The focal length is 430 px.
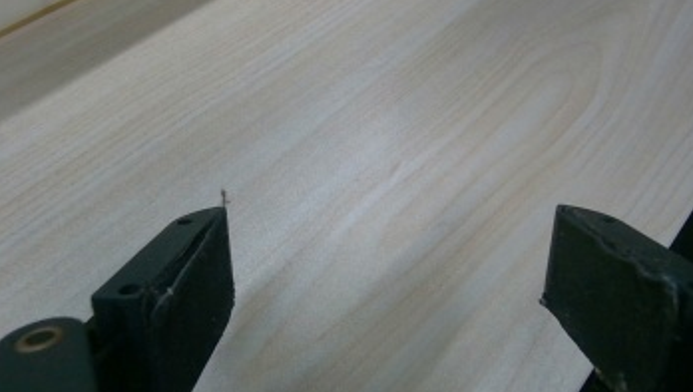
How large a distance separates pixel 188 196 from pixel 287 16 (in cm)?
8.0

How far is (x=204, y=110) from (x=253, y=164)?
0.086 ft

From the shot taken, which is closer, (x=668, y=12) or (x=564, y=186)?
(x=564, y=186)

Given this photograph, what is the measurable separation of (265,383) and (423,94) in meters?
0.105

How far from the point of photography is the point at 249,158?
0.443 ft

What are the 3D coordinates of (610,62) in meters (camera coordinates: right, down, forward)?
(0.106, -0.053, 0.169)

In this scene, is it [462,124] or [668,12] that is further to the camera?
[668,12]

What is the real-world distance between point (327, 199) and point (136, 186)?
0.056 m

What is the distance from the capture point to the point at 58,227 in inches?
4.74

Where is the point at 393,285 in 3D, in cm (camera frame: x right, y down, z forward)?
(1.3, 2.5, 12.1)

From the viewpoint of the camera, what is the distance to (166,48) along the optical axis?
0.496 feet

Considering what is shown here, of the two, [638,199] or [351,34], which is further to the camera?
[351,34]

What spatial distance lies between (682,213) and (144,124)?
0.178m

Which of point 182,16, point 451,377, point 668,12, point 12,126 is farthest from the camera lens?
point 668,12

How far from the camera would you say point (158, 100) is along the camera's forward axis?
14.2cm

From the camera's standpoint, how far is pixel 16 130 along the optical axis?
13.2 cm

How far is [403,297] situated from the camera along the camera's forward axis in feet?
0.392

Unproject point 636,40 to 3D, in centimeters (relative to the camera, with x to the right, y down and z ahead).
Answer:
(12.1, -6.5, 17.7)

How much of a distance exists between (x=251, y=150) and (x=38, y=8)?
9.0 cm

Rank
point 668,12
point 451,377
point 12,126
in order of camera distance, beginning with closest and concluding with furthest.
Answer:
point 451,377, point 12,126, point 668,12

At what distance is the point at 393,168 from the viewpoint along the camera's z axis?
13.8cm

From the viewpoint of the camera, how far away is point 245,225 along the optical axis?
0.125m

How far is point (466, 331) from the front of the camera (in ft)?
0.384
